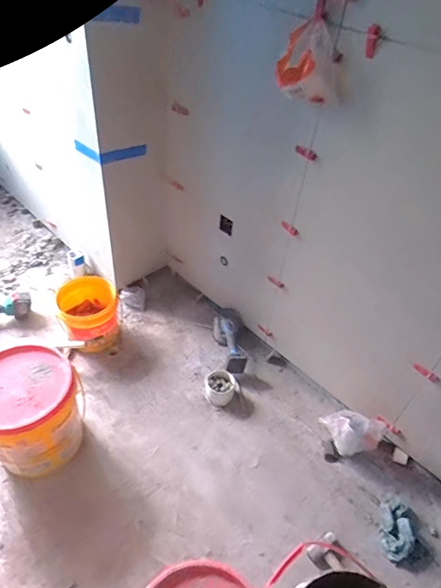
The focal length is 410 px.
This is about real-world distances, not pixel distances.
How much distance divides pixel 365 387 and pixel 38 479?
47.24 inches

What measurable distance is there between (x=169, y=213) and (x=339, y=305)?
858mm

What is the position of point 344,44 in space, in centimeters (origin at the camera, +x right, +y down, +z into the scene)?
(30.8, -61.8, 102.6)

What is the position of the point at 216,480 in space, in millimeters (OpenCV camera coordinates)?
(-13, 644, 1431)

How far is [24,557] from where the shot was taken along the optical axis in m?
1.22

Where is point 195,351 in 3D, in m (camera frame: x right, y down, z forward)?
(-0.113, 0.258, 1.865)

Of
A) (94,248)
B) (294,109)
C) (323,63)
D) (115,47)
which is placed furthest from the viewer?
(94,248)

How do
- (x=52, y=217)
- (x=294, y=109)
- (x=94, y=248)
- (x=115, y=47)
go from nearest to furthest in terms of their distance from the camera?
(x=294, y=109) < (x=115, y=47) < (x=94, y=248) < (x=52, y=217)

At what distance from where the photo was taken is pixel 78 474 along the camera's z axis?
1420 mm

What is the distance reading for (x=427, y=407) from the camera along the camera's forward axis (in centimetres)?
138.1

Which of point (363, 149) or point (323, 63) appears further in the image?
point (363, 149)

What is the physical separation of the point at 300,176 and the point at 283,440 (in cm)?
95.8

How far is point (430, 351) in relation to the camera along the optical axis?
1.27m

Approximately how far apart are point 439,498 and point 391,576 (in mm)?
340

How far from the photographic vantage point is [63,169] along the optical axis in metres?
1.84

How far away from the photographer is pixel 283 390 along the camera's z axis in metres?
1.74

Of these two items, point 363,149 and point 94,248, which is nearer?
point 363,149

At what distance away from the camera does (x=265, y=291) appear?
169.9cm

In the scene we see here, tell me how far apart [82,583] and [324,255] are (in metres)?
1.25

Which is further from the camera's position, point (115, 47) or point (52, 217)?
point (52, 217)

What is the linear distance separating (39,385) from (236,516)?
2.482 ft

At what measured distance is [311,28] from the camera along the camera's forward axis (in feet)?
3.47

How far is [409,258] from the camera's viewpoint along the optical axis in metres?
1.24
